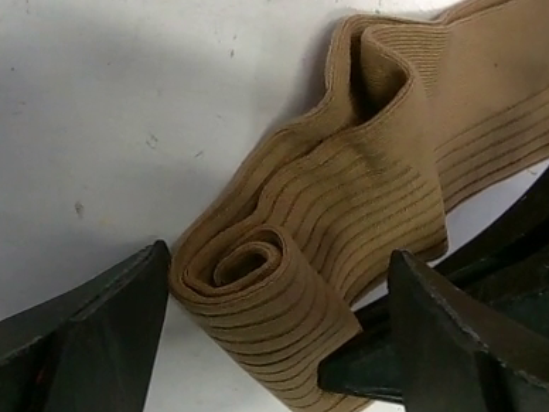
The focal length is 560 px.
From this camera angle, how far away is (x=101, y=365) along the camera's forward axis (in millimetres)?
103

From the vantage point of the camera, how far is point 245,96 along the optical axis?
0.505 feet

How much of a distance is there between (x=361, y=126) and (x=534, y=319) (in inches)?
2.98

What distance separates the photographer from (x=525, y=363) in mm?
73

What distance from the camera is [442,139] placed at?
0.205 metres

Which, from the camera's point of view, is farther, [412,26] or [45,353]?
[412,26]

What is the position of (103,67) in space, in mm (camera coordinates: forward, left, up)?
(129, 39, 32)

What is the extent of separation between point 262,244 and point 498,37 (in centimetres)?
12.4

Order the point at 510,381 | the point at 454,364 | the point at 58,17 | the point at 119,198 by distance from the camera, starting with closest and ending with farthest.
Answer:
the point at 510,381
the point at 454,364
the point at 58,17
the point at 119,198

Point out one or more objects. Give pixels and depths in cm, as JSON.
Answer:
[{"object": "brown sock", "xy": [413, 155], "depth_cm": 18.5}]

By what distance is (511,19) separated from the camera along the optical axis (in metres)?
0.202

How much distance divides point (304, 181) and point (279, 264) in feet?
0.095

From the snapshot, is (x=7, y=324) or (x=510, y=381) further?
(x=7, y=324)

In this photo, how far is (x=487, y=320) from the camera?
94 millimetres

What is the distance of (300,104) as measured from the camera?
0.166 m

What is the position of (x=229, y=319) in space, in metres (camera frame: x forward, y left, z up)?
(0.153, 0.012, -0.031)

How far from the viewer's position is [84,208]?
0.138 meters

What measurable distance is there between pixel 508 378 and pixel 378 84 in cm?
12.1
